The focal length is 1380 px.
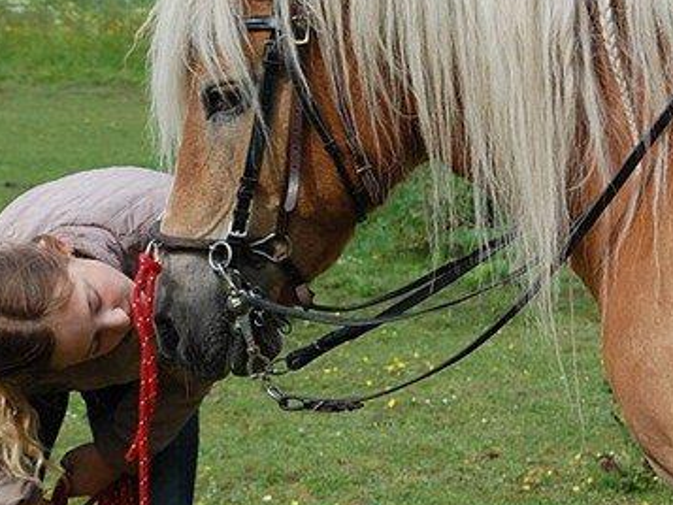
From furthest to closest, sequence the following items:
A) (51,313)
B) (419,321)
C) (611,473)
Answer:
(419,321) → (611,473) → (51,313)

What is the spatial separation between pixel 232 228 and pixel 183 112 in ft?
0.99

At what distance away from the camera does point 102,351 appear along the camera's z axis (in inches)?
136

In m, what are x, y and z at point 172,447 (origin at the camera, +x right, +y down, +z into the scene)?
(-0.46, 0.55, 3.92)

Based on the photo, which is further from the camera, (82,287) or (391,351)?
(391,351)

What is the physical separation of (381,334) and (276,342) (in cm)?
527

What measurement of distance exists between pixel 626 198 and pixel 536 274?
28cm

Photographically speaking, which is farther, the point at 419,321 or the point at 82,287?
the point at 419,321

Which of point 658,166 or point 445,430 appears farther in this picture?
point 445,430

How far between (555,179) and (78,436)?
4531 millimetres

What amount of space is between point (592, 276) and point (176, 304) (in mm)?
914

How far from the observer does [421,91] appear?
9.66ft

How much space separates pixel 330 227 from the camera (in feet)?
10.4

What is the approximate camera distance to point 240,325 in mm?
3106

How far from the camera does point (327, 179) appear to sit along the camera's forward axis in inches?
121

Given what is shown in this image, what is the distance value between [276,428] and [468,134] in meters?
4.20

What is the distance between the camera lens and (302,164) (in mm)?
3033

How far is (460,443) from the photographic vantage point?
21.7 ft

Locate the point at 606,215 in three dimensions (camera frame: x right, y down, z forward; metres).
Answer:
(0.55, -0.07, 2.80)

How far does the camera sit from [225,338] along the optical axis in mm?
3107

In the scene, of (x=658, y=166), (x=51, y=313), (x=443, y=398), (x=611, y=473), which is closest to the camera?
(x=658, y=166)

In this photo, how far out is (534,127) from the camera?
9.28 feet

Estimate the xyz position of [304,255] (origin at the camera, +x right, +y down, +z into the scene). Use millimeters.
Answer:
(-73, 6, 3160)
